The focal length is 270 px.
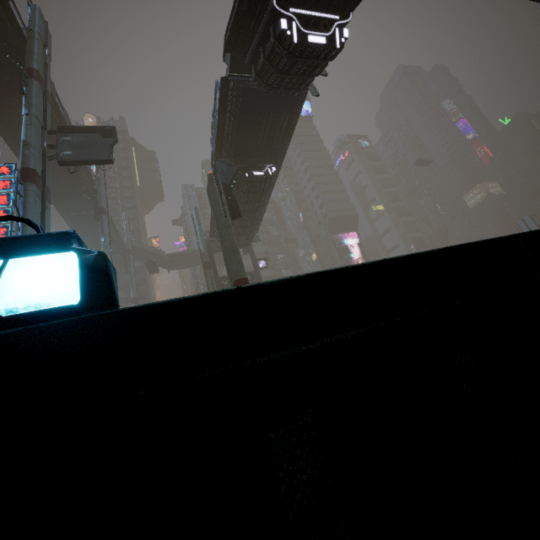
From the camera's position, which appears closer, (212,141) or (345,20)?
(345,20)

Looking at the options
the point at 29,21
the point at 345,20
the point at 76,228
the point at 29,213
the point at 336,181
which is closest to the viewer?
the point at 345,20

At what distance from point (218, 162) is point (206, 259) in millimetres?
15079

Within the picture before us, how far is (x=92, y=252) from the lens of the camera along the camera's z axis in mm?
1218

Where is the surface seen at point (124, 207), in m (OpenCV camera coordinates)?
(-32.28, -13.94, 59.88)

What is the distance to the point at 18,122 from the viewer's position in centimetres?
2503

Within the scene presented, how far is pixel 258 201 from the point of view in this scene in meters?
24.4

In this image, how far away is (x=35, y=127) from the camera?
1683 cm

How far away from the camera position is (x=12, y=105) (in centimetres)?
2364

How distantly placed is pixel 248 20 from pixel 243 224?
16.4 m

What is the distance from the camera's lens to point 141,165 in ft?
231

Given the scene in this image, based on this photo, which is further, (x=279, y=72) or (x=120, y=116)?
(x=120, y=116)

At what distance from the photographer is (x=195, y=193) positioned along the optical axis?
65188mm

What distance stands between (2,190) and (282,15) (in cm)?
1708

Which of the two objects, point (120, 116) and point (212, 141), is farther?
point (120, 116)

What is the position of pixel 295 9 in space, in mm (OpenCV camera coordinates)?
(1051, -10627, 11023)

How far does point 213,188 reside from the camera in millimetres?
18000

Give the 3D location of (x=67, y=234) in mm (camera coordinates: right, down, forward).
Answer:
(-920, -159, 1225)

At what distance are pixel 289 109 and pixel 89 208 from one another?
32.5m

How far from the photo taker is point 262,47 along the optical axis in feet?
41.3

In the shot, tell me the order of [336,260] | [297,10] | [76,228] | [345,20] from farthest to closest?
[336,260] → [76,228] → [345,20] → [297,10]

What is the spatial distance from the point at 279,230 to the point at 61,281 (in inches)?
2570

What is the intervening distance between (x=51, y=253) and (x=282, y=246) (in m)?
68.6
